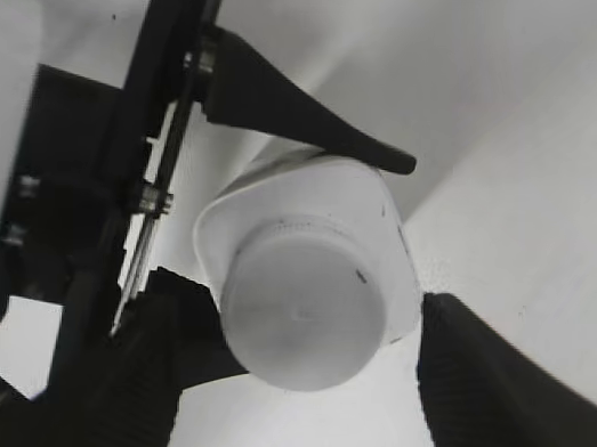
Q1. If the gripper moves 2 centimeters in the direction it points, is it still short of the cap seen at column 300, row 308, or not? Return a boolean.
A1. False

